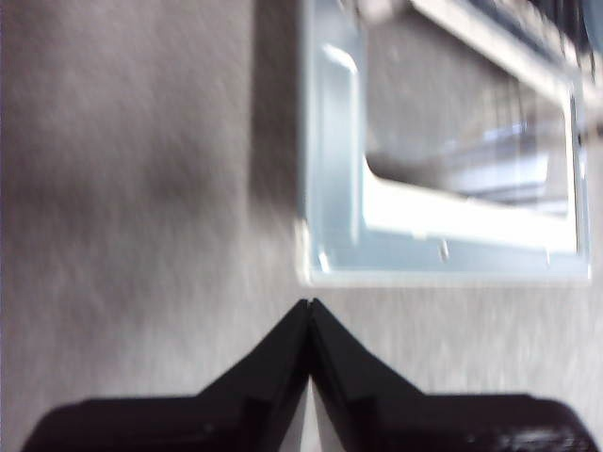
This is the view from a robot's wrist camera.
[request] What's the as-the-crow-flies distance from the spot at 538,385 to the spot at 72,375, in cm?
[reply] 36.9 centimetres
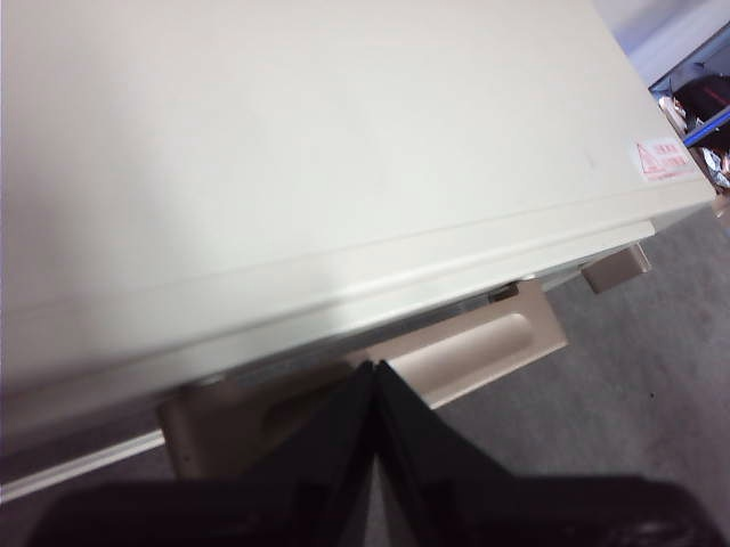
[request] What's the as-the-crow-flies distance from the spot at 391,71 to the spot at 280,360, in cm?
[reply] 9.9 centimetres
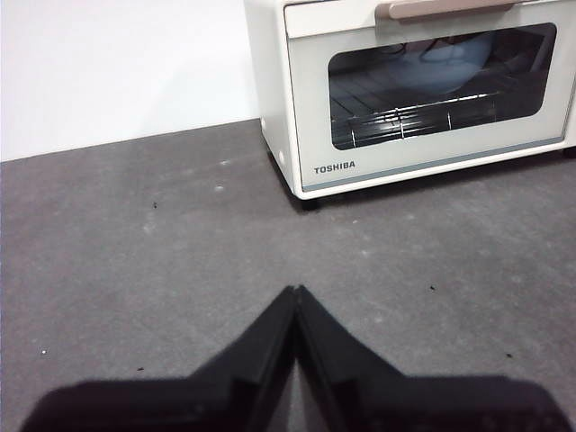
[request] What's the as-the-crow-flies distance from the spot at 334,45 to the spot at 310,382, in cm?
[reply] 29.6 centimetres
